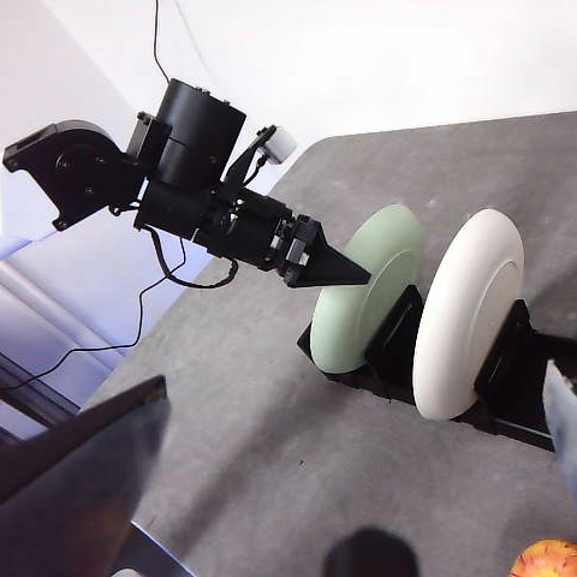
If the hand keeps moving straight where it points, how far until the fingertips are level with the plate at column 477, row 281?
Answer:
roughly 10.0 inches
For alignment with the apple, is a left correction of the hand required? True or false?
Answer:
false
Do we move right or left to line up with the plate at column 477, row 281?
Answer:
right
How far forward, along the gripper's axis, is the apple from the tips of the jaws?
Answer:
roughly 6.7 inches
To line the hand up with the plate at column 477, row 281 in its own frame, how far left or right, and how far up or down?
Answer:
right: 3.3 inches, down: 2.6 inches
